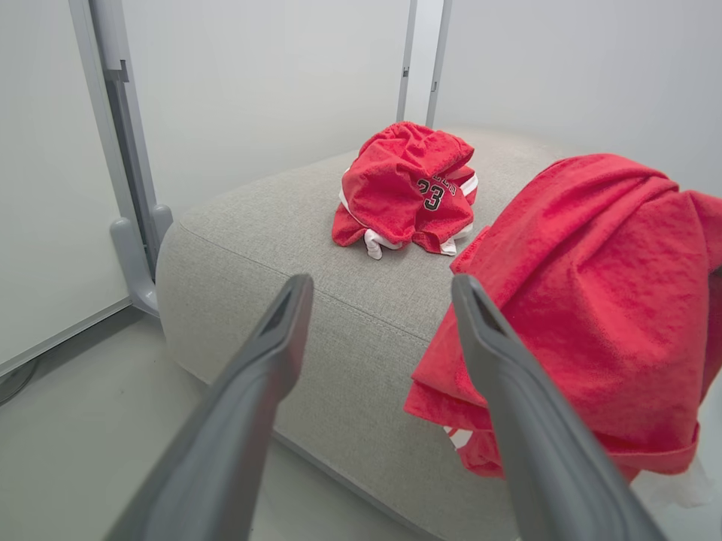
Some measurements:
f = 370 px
Operator: The garment at pixel column 410, row 182 — how wide is it in reality? [millimeters]
Robot: 149 mm
Operator: Tell which is farther away: the red cloth at pixel column 596, row 256 or the garment at pixel column 410, row 182.
Robot: the garment
